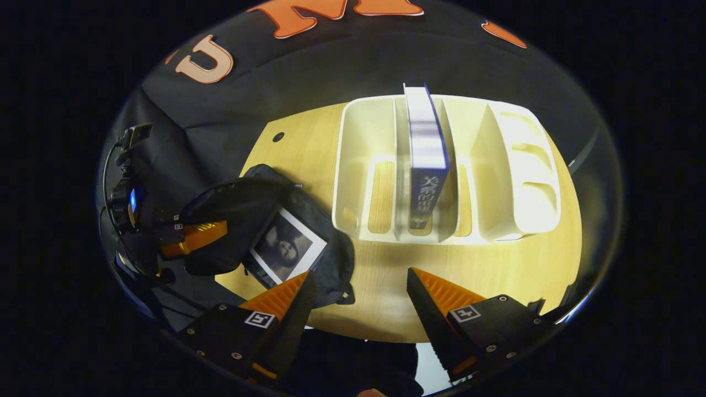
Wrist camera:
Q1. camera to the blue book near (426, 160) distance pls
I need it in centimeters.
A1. 12.2

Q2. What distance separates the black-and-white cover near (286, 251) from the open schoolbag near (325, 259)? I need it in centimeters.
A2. 10.0

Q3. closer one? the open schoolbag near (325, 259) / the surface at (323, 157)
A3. open schoolbag near (325, 259)

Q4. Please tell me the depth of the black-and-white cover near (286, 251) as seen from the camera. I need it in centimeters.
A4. 36.2

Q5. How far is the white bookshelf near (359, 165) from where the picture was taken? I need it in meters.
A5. 0.345

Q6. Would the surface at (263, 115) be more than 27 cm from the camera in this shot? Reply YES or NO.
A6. YES

